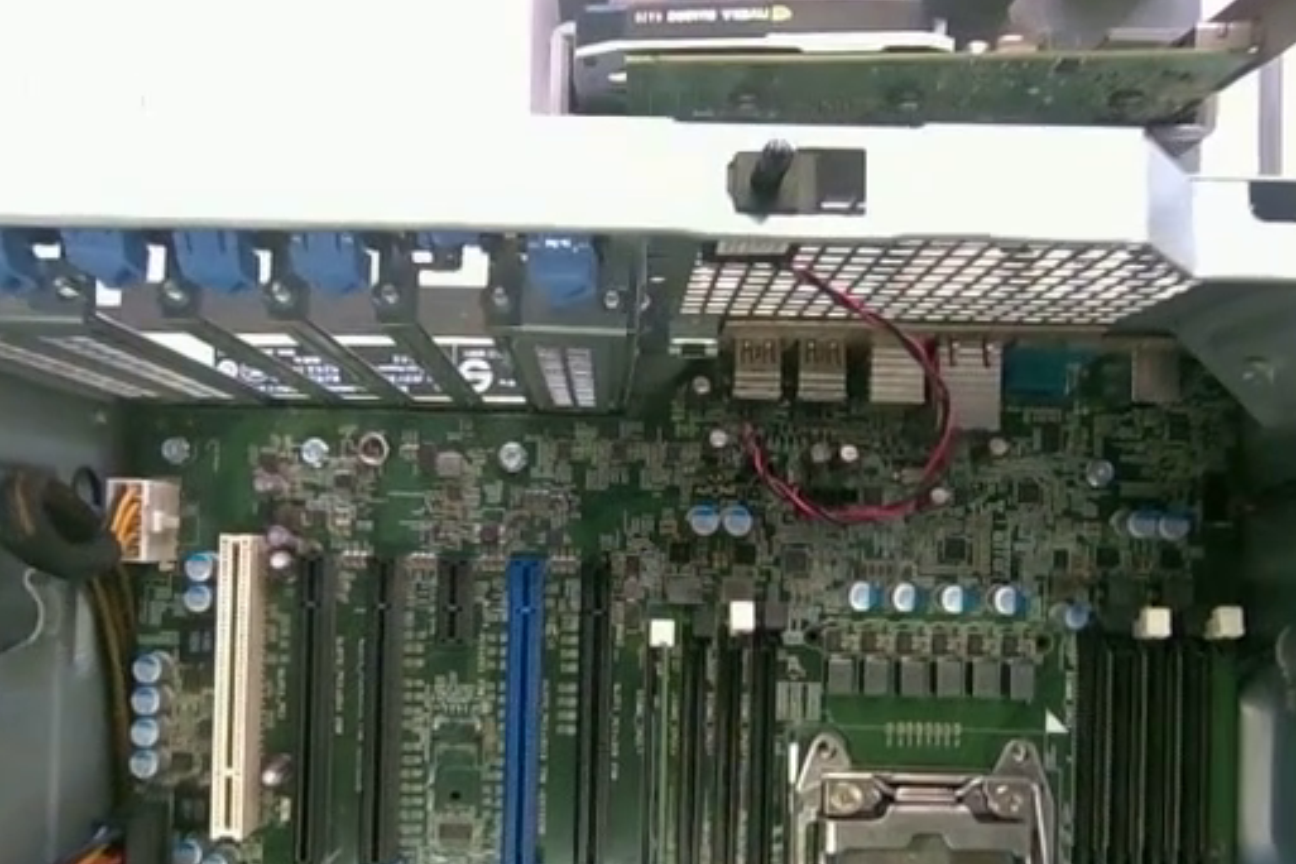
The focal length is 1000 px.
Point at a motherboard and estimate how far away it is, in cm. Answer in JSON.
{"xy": [488, 658], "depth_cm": 29.5}
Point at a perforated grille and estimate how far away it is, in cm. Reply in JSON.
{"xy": [920, 281], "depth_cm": 22.3}
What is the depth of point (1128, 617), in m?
0.276
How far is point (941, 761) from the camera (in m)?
0.291
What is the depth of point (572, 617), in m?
0.295
